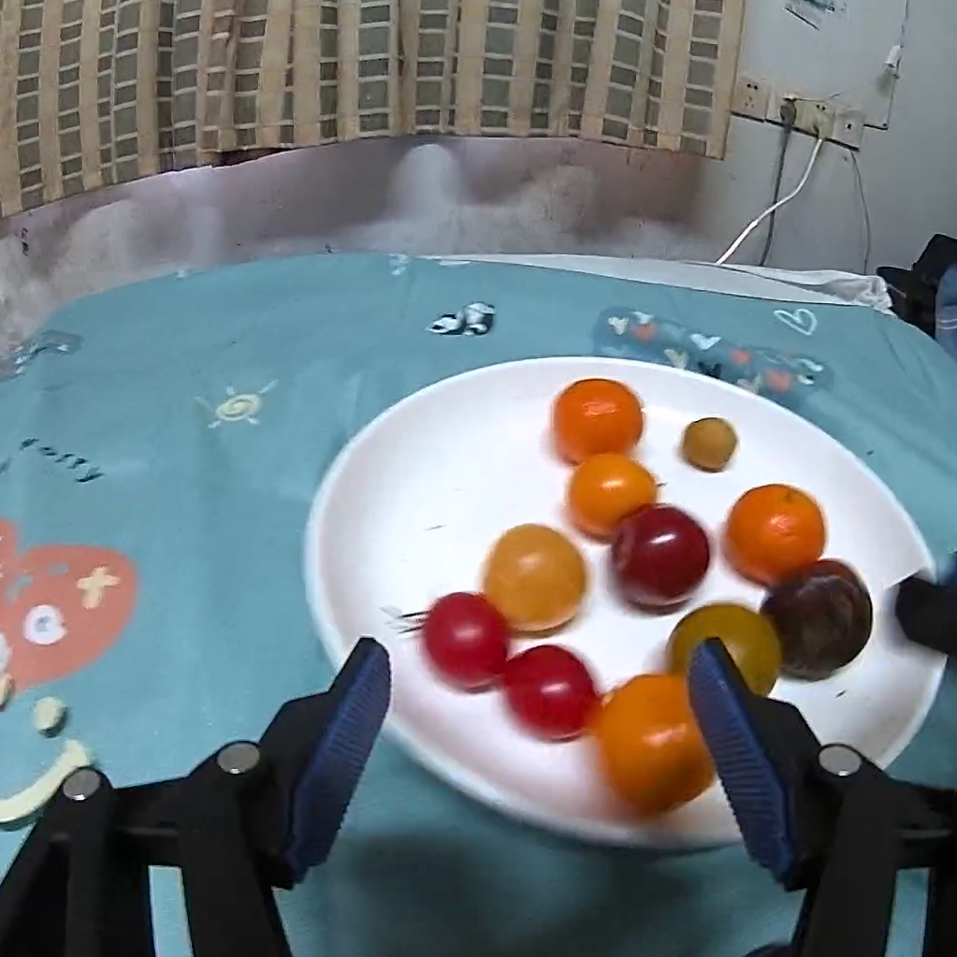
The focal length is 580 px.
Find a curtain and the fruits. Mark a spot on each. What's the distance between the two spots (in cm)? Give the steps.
Curtain: pixel (341, 36), depth ≈ 57.9 cm
Fruits: pixel (659, 555), depth ≈ 20.0 cm
Offset in the image plane ≈ 74.2 cm
Depth offset = 57.9 − 20.0 = 37.9 cm
Total distance = √(offset in the image plane² + depth offset²) = √(74.2² + 37.9²) = 83.3 cm
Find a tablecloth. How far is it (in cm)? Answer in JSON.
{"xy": [182, 485], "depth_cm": 24.0}
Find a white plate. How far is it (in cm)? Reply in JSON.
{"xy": [388, 503], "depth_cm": 23.8}
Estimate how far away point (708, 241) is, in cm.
104.0
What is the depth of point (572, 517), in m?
0.240
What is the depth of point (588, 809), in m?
0.135
